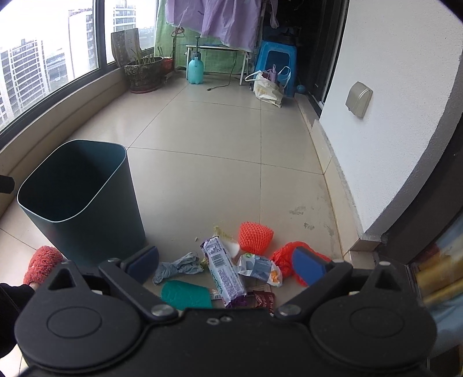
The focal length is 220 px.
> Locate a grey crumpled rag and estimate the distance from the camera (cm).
(179, 267), 49.1 centimeters
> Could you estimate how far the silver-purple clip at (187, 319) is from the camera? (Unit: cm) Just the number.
Silver-purple clip not visible.
